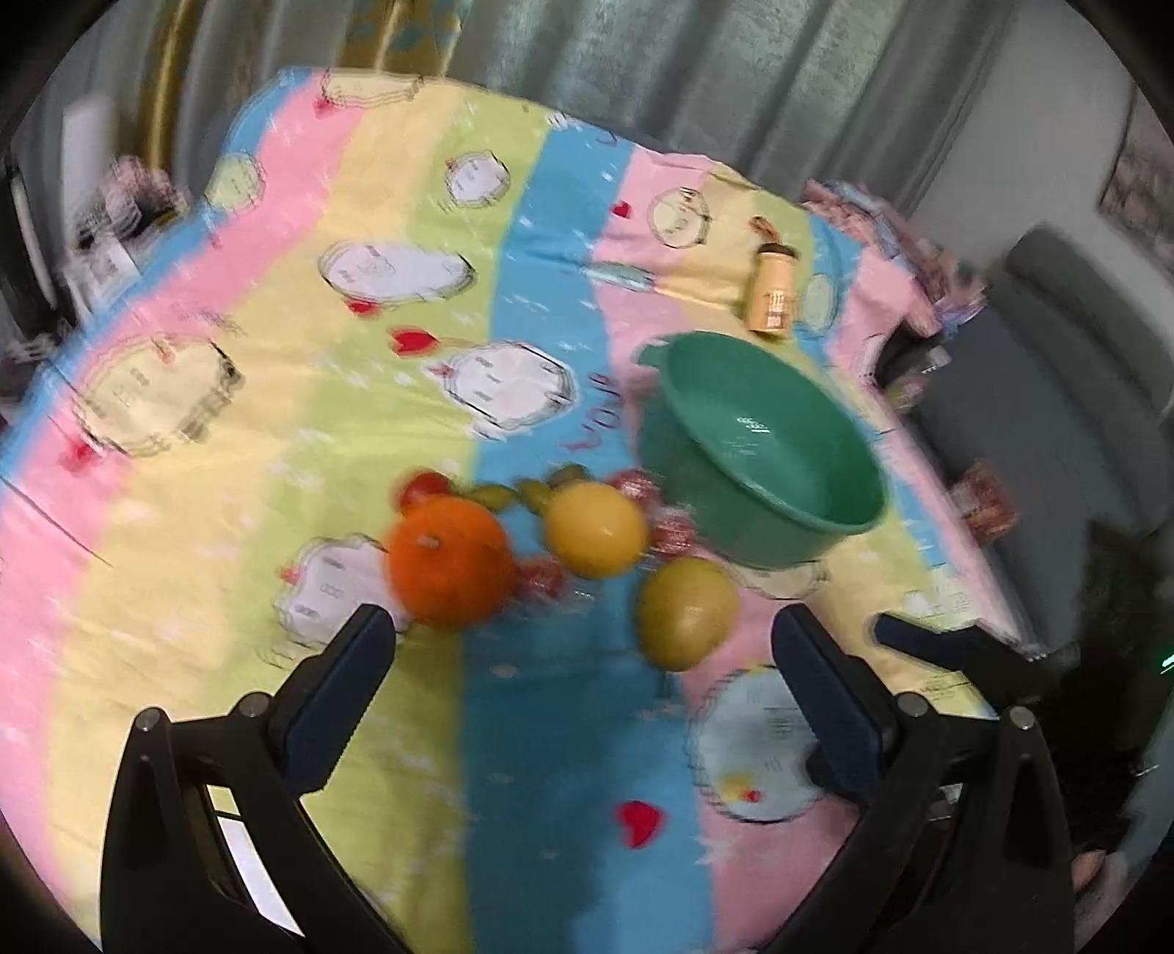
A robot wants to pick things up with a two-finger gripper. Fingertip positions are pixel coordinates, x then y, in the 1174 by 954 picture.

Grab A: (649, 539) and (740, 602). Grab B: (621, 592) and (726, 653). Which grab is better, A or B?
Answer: B

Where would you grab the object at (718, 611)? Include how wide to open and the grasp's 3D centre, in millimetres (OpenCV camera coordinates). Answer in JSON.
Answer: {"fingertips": [[614, 591], [737, 641]], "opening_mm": 79, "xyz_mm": [50, 76, 237]}

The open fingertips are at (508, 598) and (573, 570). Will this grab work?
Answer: No

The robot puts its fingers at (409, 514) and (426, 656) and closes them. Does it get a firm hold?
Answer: No

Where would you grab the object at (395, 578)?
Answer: [[514, 497], [576, 633]]

